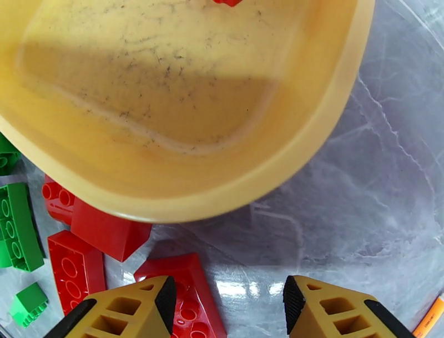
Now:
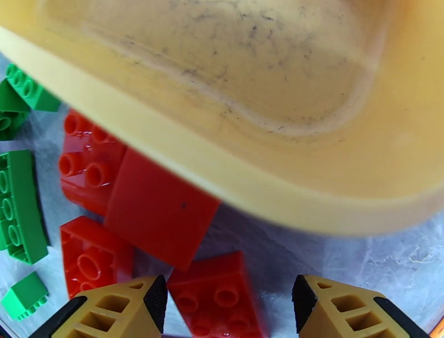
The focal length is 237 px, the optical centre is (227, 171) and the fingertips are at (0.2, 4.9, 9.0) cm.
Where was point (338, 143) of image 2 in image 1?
[241, 152]
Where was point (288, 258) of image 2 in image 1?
[219, 256]
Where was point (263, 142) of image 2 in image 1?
[176, 162]
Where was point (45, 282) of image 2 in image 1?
[44, 290]
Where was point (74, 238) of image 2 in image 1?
[57, 245]
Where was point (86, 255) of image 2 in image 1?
[66, 258]
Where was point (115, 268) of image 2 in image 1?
[85, 266]
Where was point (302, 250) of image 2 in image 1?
[231, 249]
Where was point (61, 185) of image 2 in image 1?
[47, 207]
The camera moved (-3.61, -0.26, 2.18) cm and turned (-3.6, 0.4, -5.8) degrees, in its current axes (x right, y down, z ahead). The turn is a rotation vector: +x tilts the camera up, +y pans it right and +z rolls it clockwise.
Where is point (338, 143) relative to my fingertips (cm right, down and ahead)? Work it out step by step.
Same point in image 1: (241, 152)
Lens distortion: too large to triangulate
Estimated depth ≈ 7.7 cm
Right of the camera ≈ 4.0 cm
Down from the camera ≈ -1.0 cm
Offset = (right, down, depth) - fingertips = (4.0, -1.0, 7.7) - (0.2, 4.9, 9.0) = (3.8, -5.9, -1.3) cm
Would the fingertips close on that exact spot? no
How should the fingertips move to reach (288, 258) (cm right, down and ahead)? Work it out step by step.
Same point in image 1: (219, 256)
Lens distortion: too large to triangulate
Estimated depth ≈ 9.8 cm
Right of the camera ≈ 2.7 cm
Down from the camera ≈ 3.9 cm
Offset = (right, down, depth) - fingertips = (2.7, 3.9, 9.8) - (0.2, 4.9, 9.0) = (2.5, -1.0, 0.8) cm
Would the fingertips close on that exact spot? maybe
